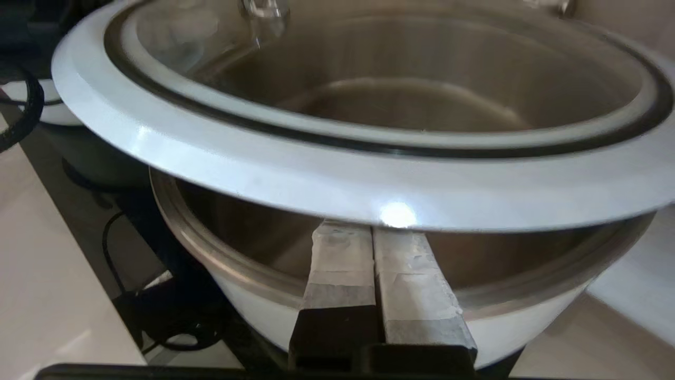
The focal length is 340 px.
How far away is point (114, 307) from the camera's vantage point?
0.869ft

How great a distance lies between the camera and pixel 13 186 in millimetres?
379

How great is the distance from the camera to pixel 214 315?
258 mm

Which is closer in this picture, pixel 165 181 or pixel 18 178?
pixel 165 181

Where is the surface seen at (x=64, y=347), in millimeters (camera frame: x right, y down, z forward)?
(-202, 114, 245)

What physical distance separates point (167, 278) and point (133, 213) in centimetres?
9.7

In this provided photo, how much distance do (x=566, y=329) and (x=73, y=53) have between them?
323 mm

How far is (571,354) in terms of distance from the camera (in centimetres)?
22.3

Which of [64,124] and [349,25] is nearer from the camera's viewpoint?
[349,25]

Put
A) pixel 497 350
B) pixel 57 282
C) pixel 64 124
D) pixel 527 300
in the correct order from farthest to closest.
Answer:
pixel 64 124
pixel 57 282
pixel 497 350
pixel 527 300

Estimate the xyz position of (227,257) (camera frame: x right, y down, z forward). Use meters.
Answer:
(-0.051, 0.031, 0.155)

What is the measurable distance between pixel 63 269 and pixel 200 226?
0.22m

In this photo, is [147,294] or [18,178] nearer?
[147,294]

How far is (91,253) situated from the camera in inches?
11.95

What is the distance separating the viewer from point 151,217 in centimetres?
33.2

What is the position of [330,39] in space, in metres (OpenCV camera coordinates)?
(-0.008, -0.151, 0.334)

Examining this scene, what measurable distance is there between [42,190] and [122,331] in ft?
0.75

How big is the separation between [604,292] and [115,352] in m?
0.31

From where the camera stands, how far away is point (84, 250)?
0.31 metres

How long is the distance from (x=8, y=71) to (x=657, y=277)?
14.78 inches

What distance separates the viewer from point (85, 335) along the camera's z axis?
9.83 inches

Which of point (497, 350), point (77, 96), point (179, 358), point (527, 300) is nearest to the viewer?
point (77, 96)

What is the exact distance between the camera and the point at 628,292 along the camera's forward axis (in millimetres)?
163
